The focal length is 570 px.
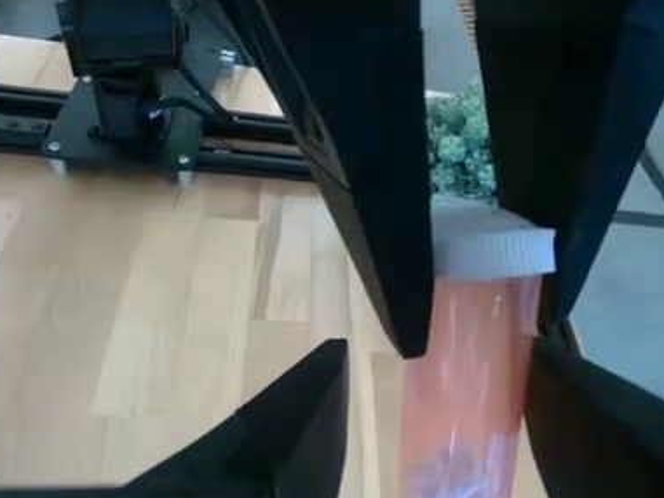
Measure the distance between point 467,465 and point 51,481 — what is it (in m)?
0.32

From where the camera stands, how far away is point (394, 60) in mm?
77

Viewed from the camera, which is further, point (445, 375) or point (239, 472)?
point (445, 375)

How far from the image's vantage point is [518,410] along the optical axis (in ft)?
0.34

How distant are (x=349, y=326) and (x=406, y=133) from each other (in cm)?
37.2

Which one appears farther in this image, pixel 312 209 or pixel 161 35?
pixel 312 209

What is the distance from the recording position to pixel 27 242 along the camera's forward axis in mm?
467

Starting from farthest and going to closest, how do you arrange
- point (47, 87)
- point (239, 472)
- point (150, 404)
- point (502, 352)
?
point (47, 87)
point (150, 404)
point (502, 352)
point (239, 472)

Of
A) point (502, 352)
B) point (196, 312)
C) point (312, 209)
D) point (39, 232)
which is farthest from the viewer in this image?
point (312, 209)

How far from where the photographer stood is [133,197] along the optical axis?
513 millimetres

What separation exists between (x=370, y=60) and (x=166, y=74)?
1.685 feet

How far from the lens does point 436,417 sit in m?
0.10

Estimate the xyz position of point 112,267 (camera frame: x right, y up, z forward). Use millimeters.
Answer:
(-170, -15, 459)

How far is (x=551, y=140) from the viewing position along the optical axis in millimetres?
90

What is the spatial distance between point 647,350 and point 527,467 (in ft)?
4.41

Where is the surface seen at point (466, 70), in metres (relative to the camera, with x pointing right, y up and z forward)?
(0.559, 0.738, 2.290)

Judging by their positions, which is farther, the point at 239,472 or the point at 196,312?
the point at 196,312

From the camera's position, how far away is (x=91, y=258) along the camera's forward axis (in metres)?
0.46

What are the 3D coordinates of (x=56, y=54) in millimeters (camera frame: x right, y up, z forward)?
(-294, 209, 643)

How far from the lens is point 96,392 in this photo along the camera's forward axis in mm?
387

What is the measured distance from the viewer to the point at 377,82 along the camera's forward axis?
3.07 inches

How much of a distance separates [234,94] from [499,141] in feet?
1.84
